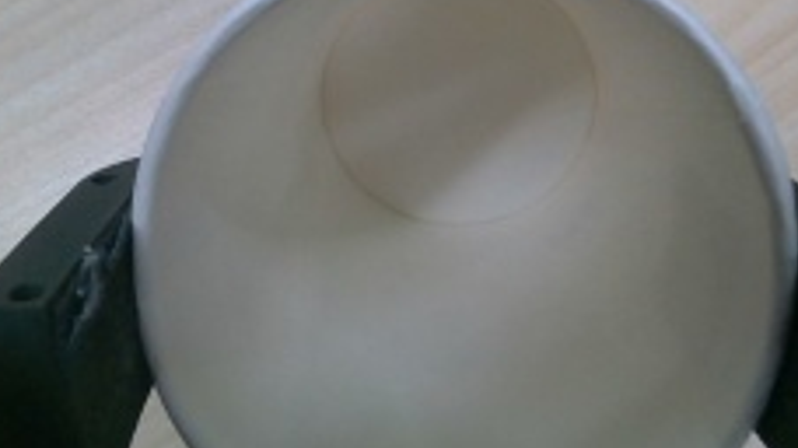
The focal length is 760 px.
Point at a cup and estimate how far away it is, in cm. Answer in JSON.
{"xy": [463, 225], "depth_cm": 13.8}
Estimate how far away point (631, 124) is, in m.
0.104
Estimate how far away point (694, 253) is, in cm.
8.8
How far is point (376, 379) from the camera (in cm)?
9.7
